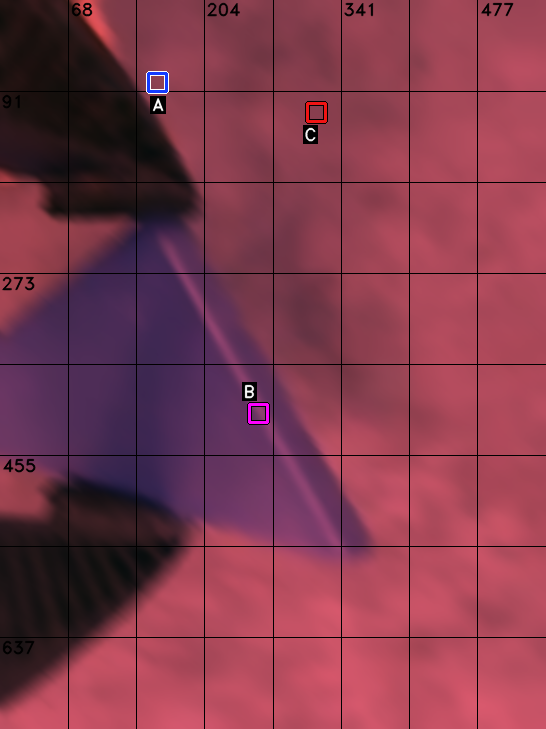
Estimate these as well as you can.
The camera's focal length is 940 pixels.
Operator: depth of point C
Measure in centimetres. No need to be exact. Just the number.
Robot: 13
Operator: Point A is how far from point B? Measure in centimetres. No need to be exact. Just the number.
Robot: 6
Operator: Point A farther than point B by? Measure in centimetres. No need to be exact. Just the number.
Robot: 3
